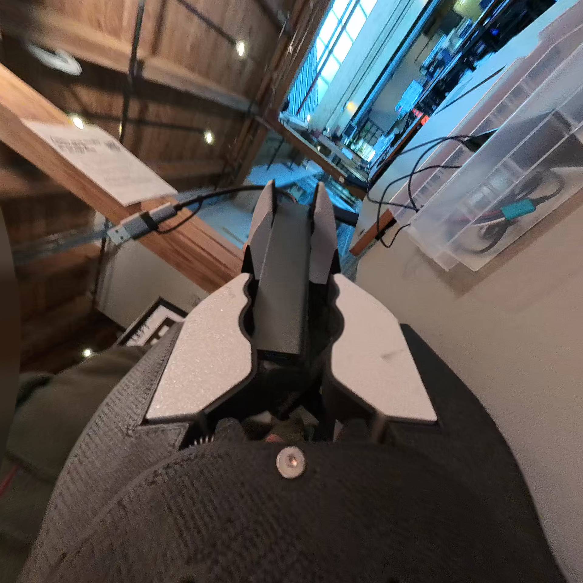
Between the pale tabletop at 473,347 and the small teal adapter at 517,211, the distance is 15.1 centimetres.
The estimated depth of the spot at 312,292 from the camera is 24.7 centimetres.
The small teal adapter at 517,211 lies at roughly 25.1 centimetres from the camera.
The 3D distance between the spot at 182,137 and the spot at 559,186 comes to 477.4 centimetres.
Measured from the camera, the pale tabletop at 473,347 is 22.4 centimetres away.
